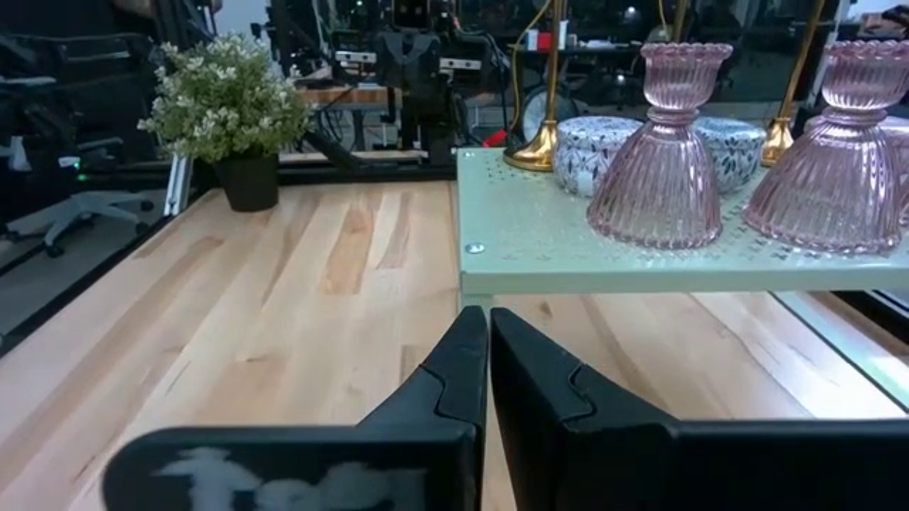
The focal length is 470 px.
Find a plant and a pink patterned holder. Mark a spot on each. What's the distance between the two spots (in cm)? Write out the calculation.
Plant: at (229, 108), depth ≈ 53.4 cm
Pink patterned holder: at (655, 205), depth ≈ 22.6 cm
Gap across the image ≈ 38.6 cm
Depth gap = 53.4 - 22.6 = 30.8 cm
Straight-line distance = √(gap across the image² + depth gap²) = √(38.6² + 30.8²) = 49.4 cm
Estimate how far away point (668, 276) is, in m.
0.209
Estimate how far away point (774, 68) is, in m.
4.633
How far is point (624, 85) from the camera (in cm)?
473.7
